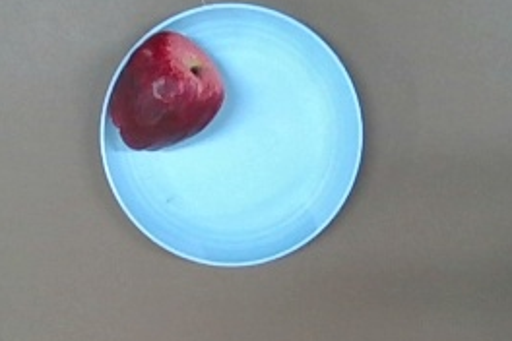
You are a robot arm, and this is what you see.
Should the robot plan a narrower path for the apple than for the plate seen at column 274, row 150?
Answer: yes
Which image direction, left or right, takes a centred tool away from the apple?
Answer: right
If a gripper carried one of them right in front of its camera, which would leave more of the scene visible, the apple or the plate seen at column 274, row 150?
Answer: the apple
Which direction of camera yaw, right or left, would bring the apple closer to the middle of the image?
Answer: left
